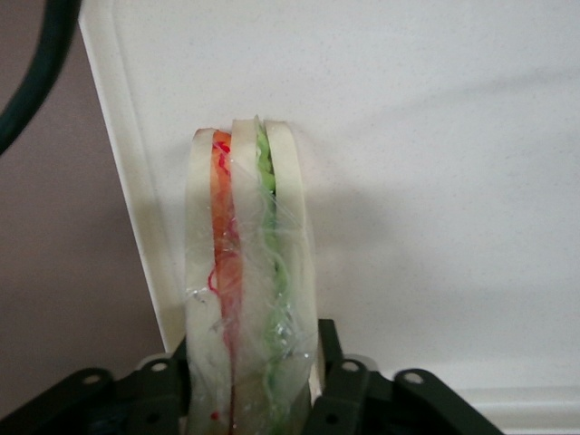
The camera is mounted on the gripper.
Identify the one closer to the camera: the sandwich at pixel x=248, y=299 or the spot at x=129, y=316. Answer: The sandwich at pixel x=248, y=299.
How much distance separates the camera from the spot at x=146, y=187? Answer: 18.7 centimetres.
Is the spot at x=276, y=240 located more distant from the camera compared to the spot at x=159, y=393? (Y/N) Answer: Y.
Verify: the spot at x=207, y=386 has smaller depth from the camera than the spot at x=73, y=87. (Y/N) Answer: Y.
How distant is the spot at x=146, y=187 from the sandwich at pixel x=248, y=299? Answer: 10.1 centimetres.
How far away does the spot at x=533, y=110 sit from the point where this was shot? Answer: 15.4 centimetres.
